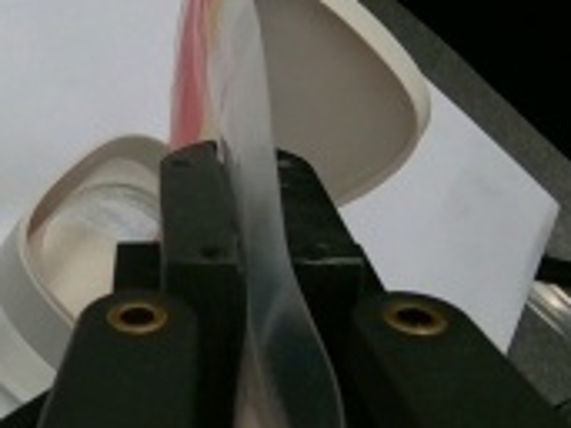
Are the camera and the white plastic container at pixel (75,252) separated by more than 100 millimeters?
yes
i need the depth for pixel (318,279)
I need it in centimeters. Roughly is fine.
Its depth is about 9 centimeters.
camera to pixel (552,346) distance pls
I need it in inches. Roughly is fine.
Roughly 56 inches.
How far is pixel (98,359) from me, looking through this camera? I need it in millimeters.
Somewhere near 68 millimeters.
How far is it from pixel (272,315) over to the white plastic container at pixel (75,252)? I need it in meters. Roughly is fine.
It's about 0.19 meters.
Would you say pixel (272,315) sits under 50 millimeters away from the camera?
no
